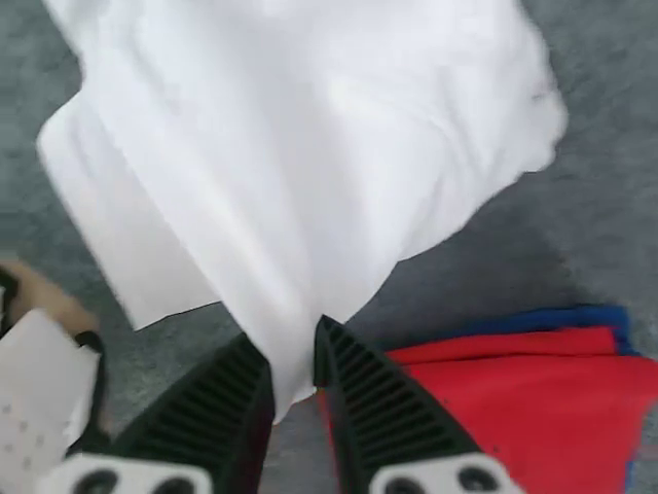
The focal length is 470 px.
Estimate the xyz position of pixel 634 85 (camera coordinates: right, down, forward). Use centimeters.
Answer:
(17.0, -8.6, 25.5)

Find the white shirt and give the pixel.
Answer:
[299, 154]

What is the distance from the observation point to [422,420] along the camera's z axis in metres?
0.089

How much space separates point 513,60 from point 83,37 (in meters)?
0.188

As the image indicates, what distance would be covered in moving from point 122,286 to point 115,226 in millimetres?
32

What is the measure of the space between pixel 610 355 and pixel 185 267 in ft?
0.791

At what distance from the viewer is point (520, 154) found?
0.233 m

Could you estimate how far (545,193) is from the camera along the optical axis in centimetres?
26.9

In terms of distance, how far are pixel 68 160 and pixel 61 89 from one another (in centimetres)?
3.1

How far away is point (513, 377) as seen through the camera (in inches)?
9.96

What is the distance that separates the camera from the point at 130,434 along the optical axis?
0.083 metres

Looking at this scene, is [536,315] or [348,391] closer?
[348,391]

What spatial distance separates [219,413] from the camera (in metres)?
0.092

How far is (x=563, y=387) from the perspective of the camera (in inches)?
10.16

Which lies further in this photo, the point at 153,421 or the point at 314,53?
the point at 314,53

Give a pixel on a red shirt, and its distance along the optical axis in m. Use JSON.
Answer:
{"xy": [524, 413], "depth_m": 0.259}

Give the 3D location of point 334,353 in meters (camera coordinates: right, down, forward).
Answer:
(0.002, 0.027, 0.113)

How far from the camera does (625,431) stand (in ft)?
0.890

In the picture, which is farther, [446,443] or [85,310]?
[85,310]
